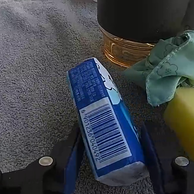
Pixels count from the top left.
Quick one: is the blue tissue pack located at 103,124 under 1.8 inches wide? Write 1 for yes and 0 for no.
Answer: 1
